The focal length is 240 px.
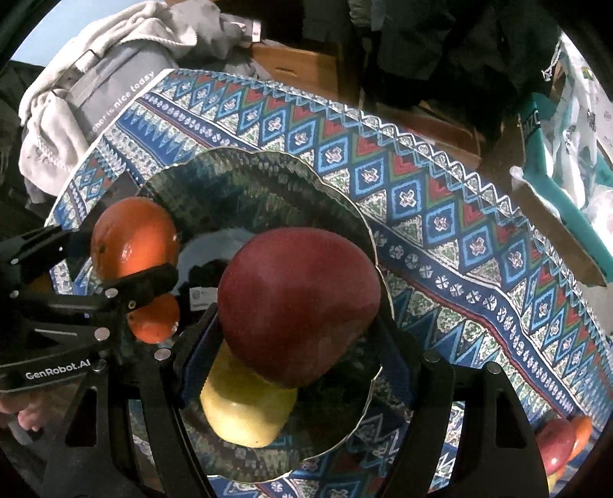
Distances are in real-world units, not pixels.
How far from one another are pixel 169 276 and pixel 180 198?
13.0cm

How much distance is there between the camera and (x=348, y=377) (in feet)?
0.451

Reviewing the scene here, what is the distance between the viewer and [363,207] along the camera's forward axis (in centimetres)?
17.9

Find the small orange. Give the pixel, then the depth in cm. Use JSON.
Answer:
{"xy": [155, 320], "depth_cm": 14.8}

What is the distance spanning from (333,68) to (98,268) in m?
0.653

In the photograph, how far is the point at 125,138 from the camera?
0.263 m

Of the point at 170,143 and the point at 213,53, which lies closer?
the point at 170,143

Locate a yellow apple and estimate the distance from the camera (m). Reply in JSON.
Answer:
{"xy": [245, 416], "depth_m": 0.100}

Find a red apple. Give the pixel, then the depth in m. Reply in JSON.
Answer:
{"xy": [299, 305], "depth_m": 0.081}

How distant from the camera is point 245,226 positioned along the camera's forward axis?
200mm

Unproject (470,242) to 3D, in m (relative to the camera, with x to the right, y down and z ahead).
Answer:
(0.135, -0.004, 0.147)

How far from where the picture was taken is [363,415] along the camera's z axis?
0.304 ft

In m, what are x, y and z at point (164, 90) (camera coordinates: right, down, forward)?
(-0.201, -0.238, 0.258)

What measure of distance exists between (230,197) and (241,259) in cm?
13.3

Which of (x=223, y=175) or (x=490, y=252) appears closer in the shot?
(x=490, y=252)

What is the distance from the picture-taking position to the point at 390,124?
18.2 centimetres

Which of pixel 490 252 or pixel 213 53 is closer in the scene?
pixel 490 252

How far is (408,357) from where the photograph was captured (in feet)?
0.234

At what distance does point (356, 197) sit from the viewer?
18.1cm

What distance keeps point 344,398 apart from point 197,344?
0.355ft
